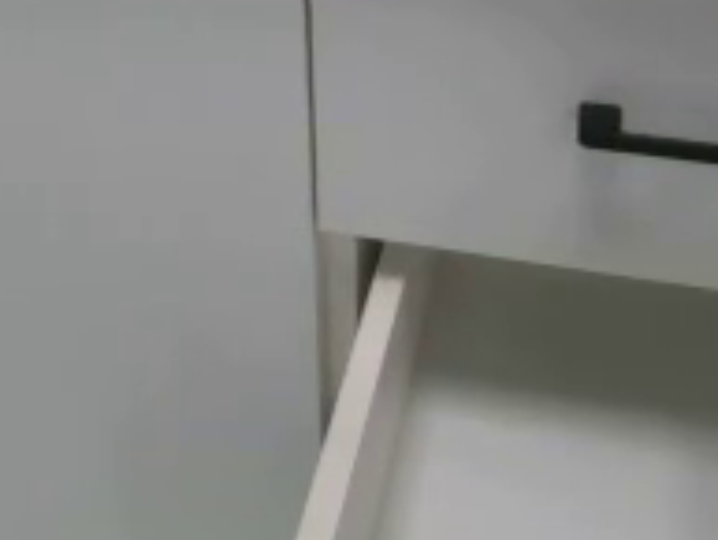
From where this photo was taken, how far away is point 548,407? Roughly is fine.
That's 81 cm.
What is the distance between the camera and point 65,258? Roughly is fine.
The camera is 74 cm from point 65,258.
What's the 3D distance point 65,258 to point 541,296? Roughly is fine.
They're about 33 cm apart.
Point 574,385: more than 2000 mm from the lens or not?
No
